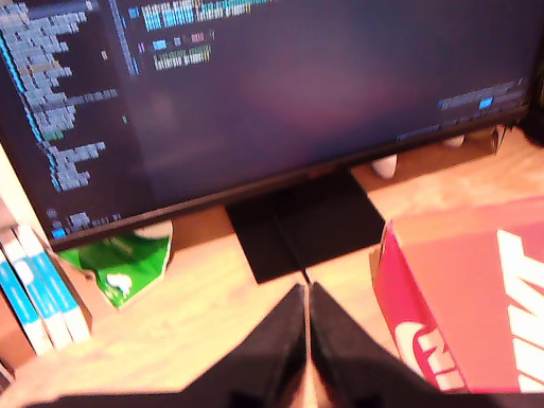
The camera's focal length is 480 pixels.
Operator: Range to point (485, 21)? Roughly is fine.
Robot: 48cm.
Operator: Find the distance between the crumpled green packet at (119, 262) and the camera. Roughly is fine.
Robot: 58cm.
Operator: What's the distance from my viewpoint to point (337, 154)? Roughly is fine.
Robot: 52cm.
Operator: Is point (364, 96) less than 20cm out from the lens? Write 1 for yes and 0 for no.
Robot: 0
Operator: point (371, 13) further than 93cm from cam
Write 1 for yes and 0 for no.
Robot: 0
